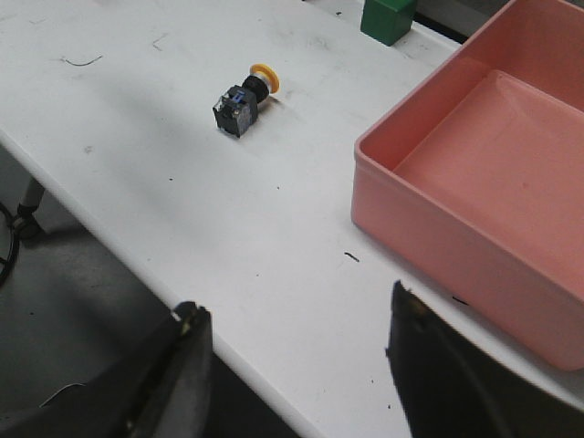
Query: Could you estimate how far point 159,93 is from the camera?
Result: 513 millimetres
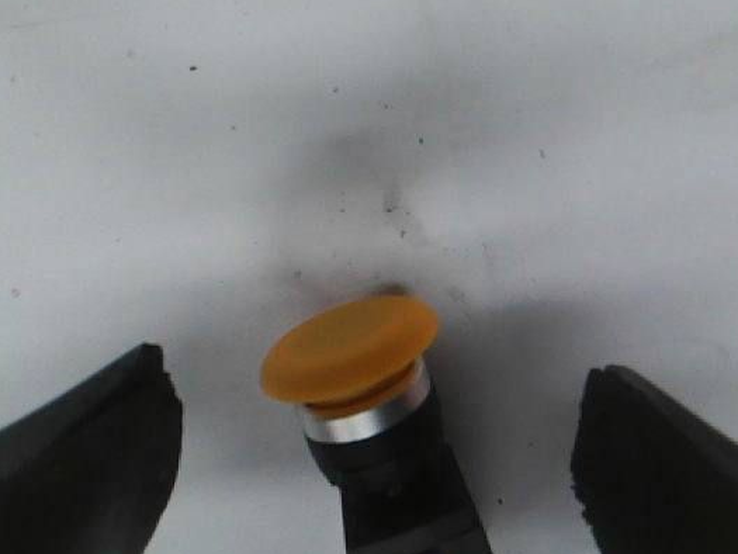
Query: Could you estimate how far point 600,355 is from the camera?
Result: 171 millimetres
